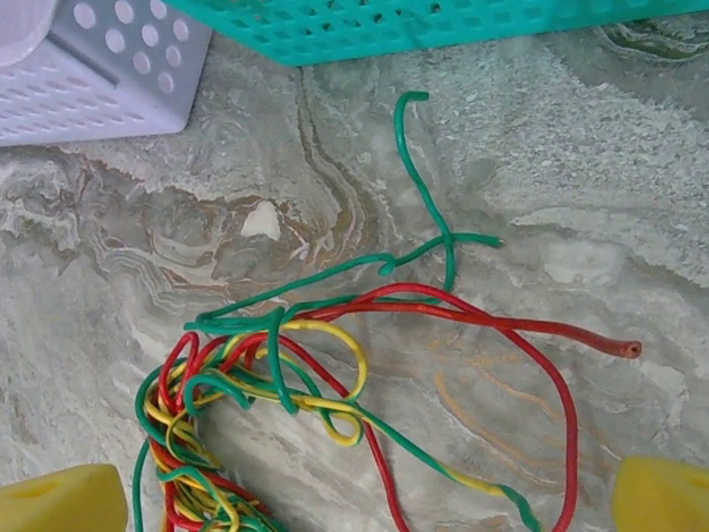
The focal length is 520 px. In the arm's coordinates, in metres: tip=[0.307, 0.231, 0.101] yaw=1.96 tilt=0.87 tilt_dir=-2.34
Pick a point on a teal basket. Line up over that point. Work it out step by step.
Teal basket: pixel (299, 19)
Spot straight below the gripper: (473, 476)
Offset right in the image ≈ -0.039 m
Offset up in the image ≈ 0.160 m
Image right, in the arm's axes = (cos(yaw), sin(yaw)) = (cos(1.96), sin(1.96)) = (-0.379, 0.925)
Image up, in the arm's axes = (-sin(yaw), cos(yaw)) = (-0.925, -0.379)
Move = offset right · image right + offset up · image up = -0.039 · (-0.379, 0.925) + 0.160 · (-0.925, -0.379) = (-0.133, -0.097) m
Target = tip + move = (0.307, 0.231) + (-0.133, -0.097) = (0.174, 0.134) m
Distance to move = √((-0.133)² + (-0.097)²) = 0.165 m
Lined up before the move (within 0.02 m)? 0.165 ≥ 0.02, so no
